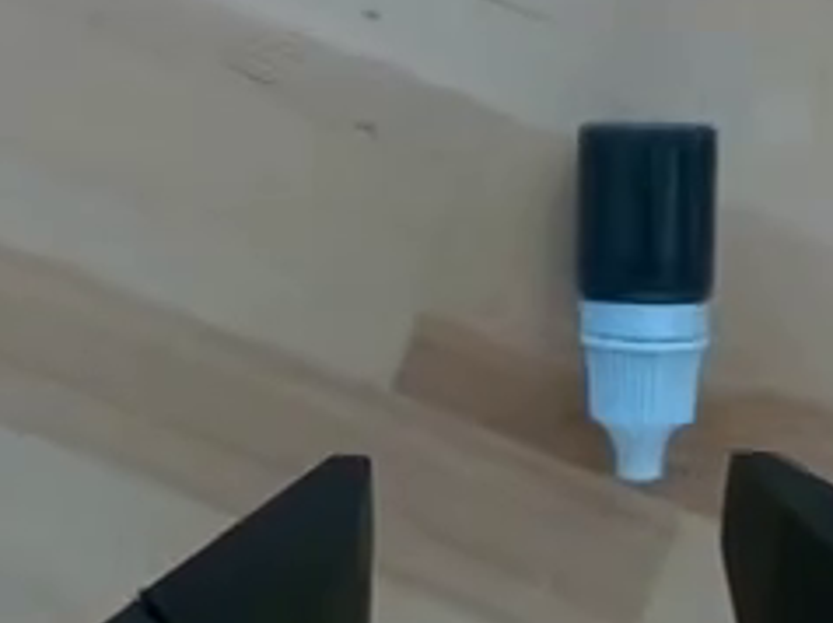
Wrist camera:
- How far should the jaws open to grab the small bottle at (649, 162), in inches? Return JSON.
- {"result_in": 0.6}
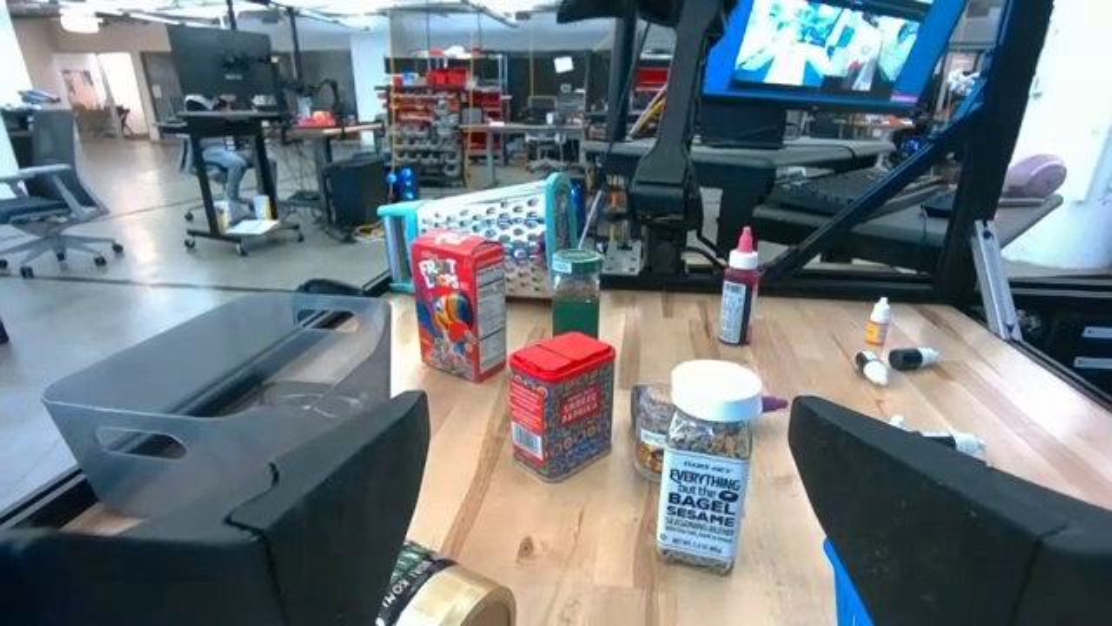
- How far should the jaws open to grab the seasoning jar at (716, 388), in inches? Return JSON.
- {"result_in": 1.7}
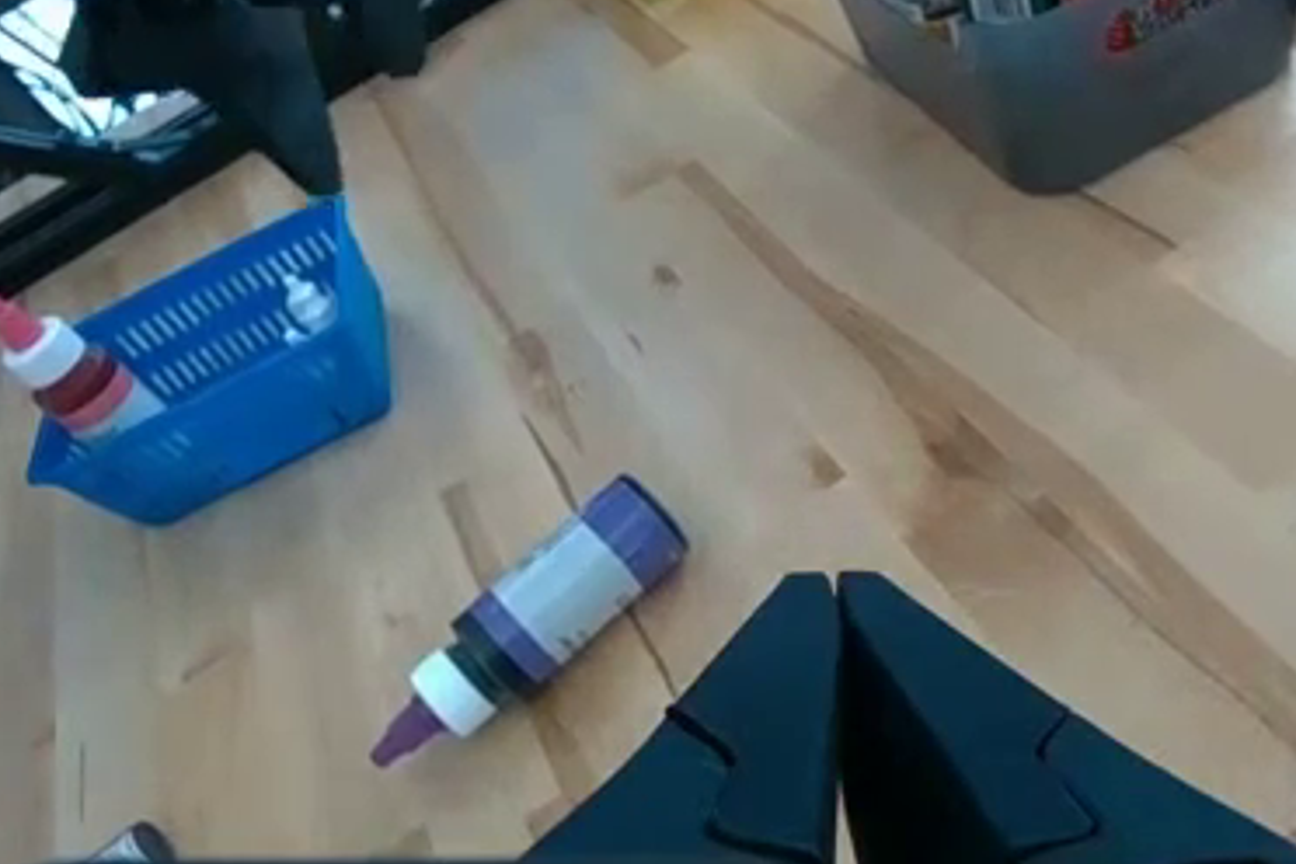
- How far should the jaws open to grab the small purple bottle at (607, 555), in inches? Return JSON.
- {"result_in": 1.4}
